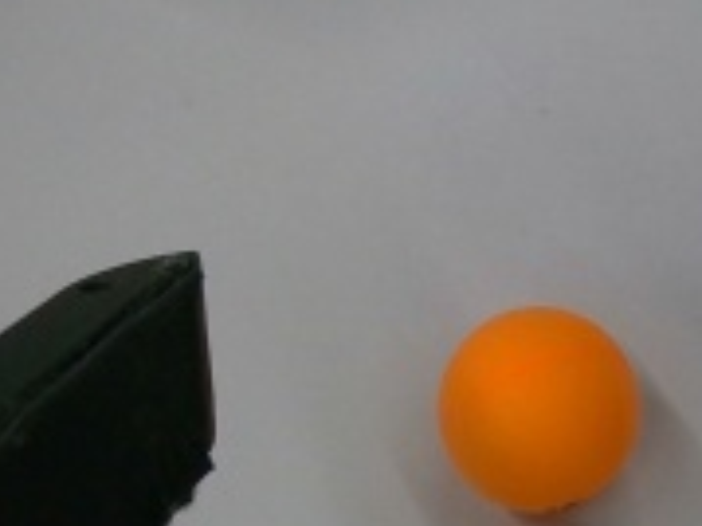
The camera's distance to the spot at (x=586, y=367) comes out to 15 centimeters.
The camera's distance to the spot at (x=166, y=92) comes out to 27 centimeters.
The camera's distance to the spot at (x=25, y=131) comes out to 27 centimeters.
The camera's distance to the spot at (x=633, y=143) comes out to 22 centimeters.
